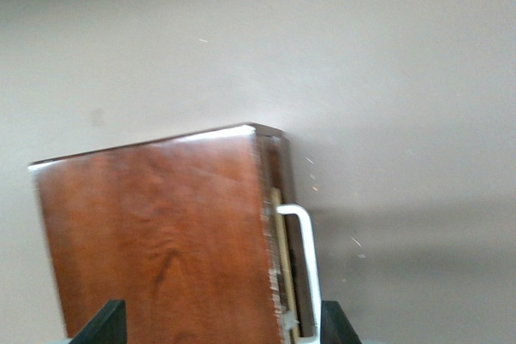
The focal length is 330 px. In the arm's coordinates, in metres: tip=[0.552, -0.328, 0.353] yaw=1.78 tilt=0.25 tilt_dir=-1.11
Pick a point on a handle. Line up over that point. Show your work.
Handle: pixel (307, 342)
Where the gripper would land: (277, 218)
Gap right in the image ≈ 0.030 m
Gap up in the image ≈ -0.151 m
Image right, in the arm's axes = (cos(yaw), sin(yaw)) = (cos(1.78), sin(1.78)) = (-0.208, 0.978)
Image up, in the arm's axes = (-sin(yaw), cos(yaw)) = (-0.978, -0.208)
Move = gap right × image right + gap up × image up = 0.030 × (-0.208, 0.978) + (-0.151) × (-0.978, -0.208) = (0.141, 0.061) m
Target = tip + move = (0.552, -0.328) + (0.141, 0.061) = (0.693, -0.267) m
Distance to move = √(0.141² + 0.061²) = 0.154 m
Lined up before the move (within 0.02 m)? 0.154 ≥ 0.02, so no
